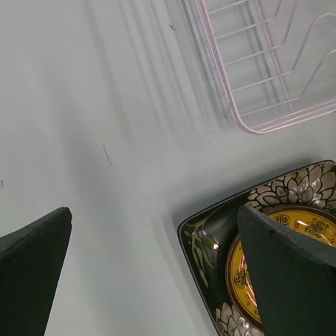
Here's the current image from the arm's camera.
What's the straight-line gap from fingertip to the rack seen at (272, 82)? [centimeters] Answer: Around 27 cm to the rack seen at (272, 82).
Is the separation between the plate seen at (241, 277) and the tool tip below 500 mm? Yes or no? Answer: Yes.
